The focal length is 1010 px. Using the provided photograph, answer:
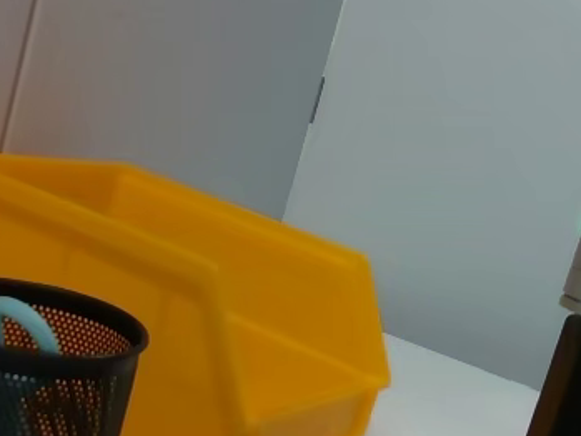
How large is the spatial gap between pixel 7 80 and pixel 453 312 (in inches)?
19.93

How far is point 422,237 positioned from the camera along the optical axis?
0.94m

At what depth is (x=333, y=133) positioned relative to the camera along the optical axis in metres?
0.93

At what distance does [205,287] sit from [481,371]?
46.2 centimetres

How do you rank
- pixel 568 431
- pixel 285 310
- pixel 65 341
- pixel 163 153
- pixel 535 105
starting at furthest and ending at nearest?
1. pixel 535 105
2. pixel 163 153
3. pixel 285 310
4. pixel 65 341
5. pixel 568 431

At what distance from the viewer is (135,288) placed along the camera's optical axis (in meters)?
0.47

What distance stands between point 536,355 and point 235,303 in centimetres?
44.6

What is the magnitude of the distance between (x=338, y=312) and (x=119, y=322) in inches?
7.23

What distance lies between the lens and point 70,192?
60.5 centimetres

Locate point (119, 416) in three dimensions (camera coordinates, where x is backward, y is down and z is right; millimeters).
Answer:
(-365, 71, -60)

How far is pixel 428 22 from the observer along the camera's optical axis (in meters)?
0.91

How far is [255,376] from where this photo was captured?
0.57 meters

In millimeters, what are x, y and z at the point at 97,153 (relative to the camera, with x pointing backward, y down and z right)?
(-668, -41, -124)

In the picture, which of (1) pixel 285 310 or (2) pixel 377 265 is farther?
(2) pixel 377 265

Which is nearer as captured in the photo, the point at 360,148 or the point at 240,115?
the point at 240,115

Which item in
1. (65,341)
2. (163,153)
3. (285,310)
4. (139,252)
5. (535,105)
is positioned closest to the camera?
(65,341)

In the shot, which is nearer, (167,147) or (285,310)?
(285,310)

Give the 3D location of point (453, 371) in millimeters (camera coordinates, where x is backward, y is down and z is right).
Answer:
(-826, 127, 134)

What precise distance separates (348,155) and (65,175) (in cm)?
38.3

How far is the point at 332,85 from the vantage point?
0.93 metres

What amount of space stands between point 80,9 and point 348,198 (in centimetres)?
38.8

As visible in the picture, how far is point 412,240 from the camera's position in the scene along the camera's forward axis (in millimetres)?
938

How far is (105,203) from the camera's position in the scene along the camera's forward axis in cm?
63.3
